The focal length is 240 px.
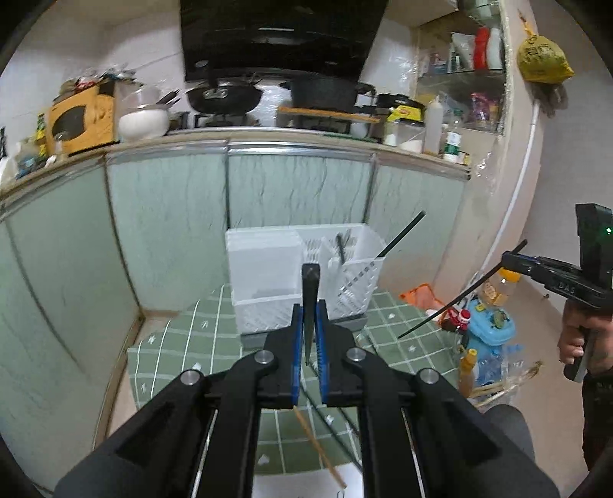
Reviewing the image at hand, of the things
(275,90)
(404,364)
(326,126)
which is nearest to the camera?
(404,364)

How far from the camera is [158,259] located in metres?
0.740

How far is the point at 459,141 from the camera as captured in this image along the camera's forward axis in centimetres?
71.2

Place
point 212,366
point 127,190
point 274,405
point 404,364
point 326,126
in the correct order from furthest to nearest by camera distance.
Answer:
1. point 326,126
2. point 127,190
3. point 404,364
4. point 212,366
5. point 274,405

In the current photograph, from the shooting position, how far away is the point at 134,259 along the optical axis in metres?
0.721

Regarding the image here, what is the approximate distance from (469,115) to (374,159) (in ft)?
1.982

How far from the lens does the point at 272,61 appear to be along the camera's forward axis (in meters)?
0.852

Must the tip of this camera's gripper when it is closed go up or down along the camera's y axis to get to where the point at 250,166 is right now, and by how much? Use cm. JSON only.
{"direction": "up", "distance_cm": 29.4}

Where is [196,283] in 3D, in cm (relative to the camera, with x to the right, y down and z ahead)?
(-41.3, 11.0, 81.6)

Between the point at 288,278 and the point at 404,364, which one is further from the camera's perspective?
the point at 404,364

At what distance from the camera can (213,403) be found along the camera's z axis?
6.3cm

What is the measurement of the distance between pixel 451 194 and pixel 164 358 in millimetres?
1014

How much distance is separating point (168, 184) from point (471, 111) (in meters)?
1.232

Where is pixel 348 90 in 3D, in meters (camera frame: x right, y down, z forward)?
(0.166, -0.645, 0.756)

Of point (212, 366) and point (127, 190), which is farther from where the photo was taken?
point (127, 190)

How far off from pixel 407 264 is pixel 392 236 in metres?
0.166

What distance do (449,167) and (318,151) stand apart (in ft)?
1.662

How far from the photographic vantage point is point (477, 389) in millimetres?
560

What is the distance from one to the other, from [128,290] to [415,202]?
45.98 inches

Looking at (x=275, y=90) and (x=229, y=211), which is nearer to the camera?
(x=229, y=211)

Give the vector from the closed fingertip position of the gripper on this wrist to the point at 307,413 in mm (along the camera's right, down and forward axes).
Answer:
(1, 192, 152)

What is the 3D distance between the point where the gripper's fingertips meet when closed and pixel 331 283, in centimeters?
23.0

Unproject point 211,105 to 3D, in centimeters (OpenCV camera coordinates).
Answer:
(-35.3, -55.4, 69.6)

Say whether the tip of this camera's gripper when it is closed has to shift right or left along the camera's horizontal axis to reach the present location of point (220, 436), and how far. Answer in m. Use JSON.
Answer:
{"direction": "left", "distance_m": 0.022}

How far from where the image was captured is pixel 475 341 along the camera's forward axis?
2.339ft

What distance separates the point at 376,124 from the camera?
92.0 cm

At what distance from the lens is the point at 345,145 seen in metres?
0.655
